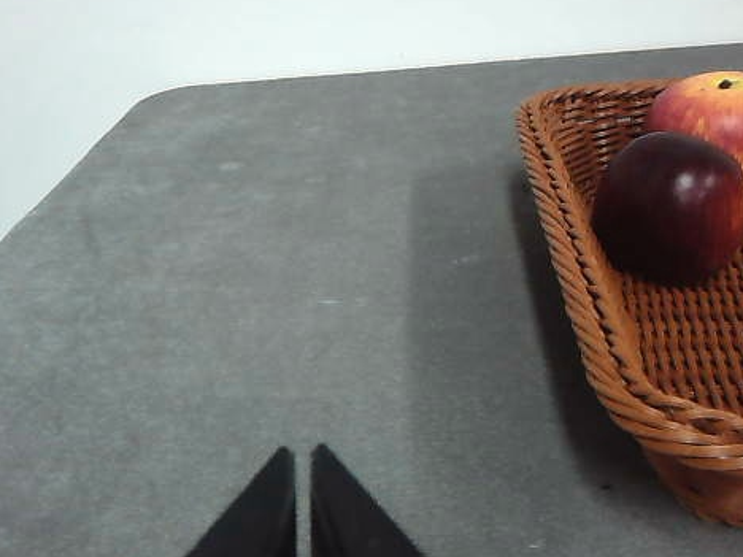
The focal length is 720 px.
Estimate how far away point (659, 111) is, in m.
0.364
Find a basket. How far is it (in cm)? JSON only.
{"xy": [692, 365], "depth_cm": 28.8}
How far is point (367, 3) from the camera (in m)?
0.675
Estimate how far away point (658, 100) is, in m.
0.372
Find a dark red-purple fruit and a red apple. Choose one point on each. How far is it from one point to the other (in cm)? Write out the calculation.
Dark red-purple fruit: pixel (670, 197), depth ≈ 30.9 cm
Red apple: pixel (734, 110), depth ≈ 33.8 cm
Gap across the image ≈ 6.3 cm
Depth gap = 33.8 - 30.9 = 2.9 cm
Distance = sqrt(gap across the image^2 + depth gap^2) = sqrt(6.3^2 + 2.9^2) = 6.9 cm
